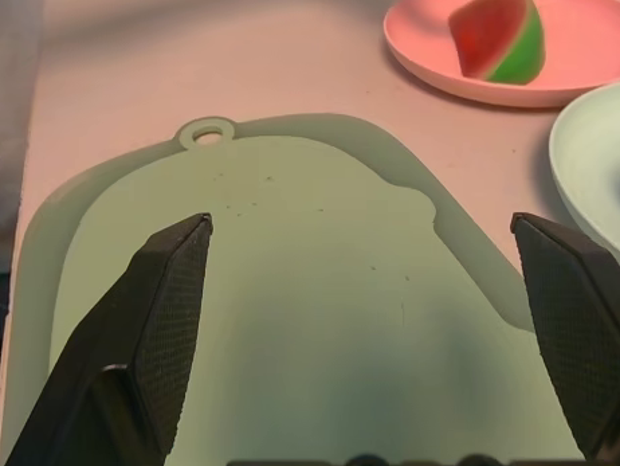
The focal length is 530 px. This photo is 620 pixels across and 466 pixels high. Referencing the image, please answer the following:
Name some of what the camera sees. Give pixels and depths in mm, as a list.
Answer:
- watermelon wedge (499, 35): 357 mm

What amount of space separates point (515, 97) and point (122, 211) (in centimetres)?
23.7

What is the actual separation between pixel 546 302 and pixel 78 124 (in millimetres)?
330

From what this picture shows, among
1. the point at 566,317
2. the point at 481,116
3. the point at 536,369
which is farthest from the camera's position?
the point at 481,116

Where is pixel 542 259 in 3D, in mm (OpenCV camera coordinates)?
(49, 6, 110)

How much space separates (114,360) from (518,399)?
0.150m

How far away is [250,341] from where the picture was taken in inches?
8.25

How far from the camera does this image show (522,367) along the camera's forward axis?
0.193 meters

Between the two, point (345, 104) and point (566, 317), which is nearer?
point (566, 317)

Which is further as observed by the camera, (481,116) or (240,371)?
(481,116)

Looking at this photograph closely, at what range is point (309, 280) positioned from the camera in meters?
0.230

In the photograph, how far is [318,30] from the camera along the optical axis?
1.422 ft

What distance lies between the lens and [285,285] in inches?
9.01

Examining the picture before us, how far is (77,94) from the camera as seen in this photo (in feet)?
1.256

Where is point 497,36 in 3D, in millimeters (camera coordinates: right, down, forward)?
(131, -137, 358)

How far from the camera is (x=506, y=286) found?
0.716 ft

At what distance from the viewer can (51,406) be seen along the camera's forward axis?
0.076 m

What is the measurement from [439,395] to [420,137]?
171 mm
